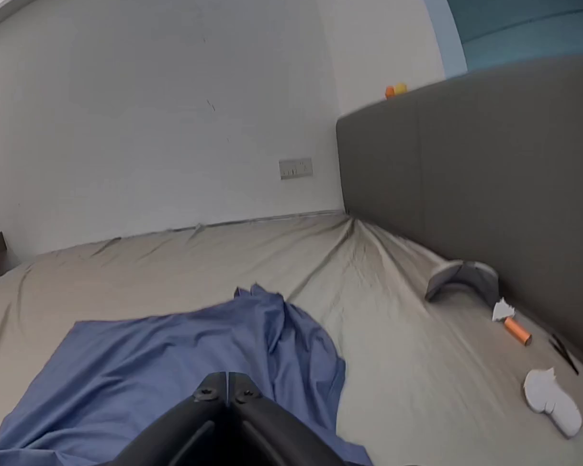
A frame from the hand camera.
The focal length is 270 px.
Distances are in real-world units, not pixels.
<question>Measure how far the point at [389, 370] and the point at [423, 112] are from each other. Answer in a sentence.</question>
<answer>The 3D distance between the point at [389, 370] and the point at [423, 112] comes to 0.670 metres.</answer>
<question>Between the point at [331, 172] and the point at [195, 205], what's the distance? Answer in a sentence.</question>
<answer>Going straight from the point at [331, 172] to the point at [195, 205] covers 0.766 metres.</answer>
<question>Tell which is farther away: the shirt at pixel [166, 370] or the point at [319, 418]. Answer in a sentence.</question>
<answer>Comparing the point at [319, 418] and the shirt at pixel [166, 370], the more distant object is the shirt at pixel [166, 370].</answer>
